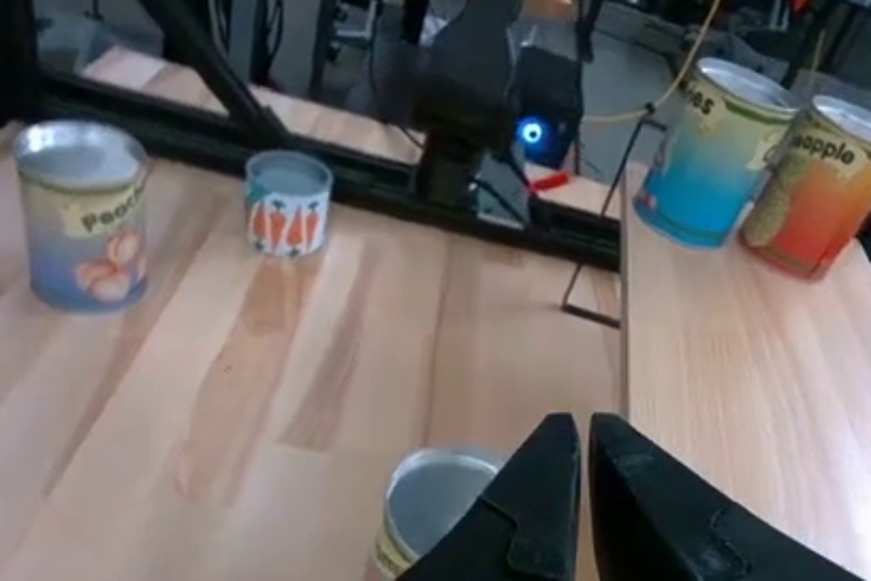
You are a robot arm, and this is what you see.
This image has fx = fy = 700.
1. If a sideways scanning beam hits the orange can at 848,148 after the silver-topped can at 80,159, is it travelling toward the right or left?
right
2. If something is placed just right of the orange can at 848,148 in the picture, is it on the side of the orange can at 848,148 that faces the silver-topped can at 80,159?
no
